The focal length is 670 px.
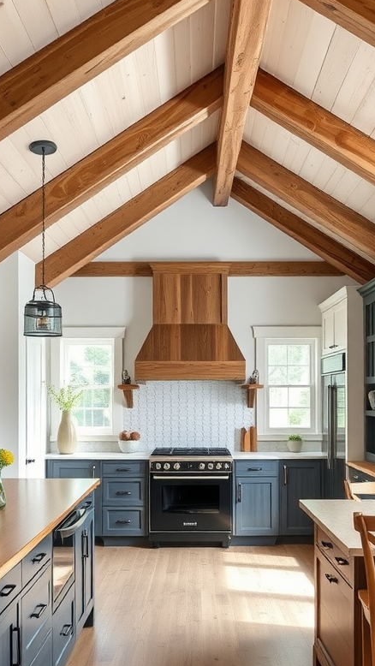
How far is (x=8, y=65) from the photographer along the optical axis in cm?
331

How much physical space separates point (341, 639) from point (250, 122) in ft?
12.7

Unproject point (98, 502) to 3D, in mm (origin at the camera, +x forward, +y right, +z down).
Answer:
(6466, -857, 1636)

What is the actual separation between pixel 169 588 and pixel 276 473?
6.04ft

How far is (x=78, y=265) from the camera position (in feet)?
21.5

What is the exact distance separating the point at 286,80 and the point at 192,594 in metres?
3.64

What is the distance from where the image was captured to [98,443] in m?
7.07

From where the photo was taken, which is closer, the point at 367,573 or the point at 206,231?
the point at 367,573

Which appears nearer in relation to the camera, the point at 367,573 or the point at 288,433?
the point at 367,573

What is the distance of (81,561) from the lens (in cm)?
393

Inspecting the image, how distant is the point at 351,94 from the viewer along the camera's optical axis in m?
4.04

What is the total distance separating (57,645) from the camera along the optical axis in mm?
3295

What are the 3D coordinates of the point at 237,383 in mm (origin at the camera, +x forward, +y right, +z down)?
(7102, 530, 531)

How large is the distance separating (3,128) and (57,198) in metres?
1.38

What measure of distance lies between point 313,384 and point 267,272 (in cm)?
129

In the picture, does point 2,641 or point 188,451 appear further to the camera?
point 188,451

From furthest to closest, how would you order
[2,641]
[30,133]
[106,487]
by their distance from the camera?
[106,487]
[30,133]
[2,641]

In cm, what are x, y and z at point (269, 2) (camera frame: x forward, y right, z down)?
(311, 37, -150)

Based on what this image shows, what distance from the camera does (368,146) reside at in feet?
14.2

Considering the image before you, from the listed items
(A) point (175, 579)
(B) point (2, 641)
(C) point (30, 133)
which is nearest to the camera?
(B) point (2, 641)

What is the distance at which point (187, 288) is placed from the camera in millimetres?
6848

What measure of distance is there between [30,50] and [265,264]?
4243mm

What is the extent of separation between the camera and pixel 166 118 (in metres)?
4.75
